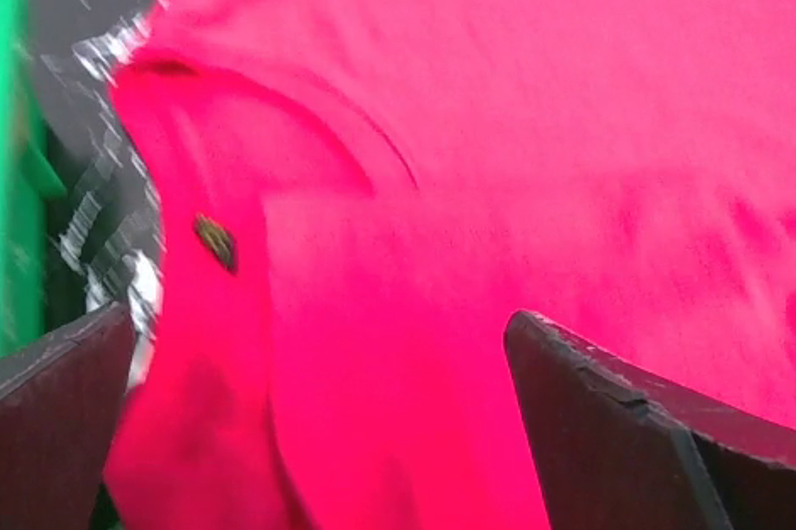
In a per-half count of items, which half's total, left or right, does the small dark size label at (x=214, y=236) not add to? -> right
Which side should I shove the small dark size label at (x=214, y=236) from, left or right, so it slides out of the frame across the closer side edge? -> right
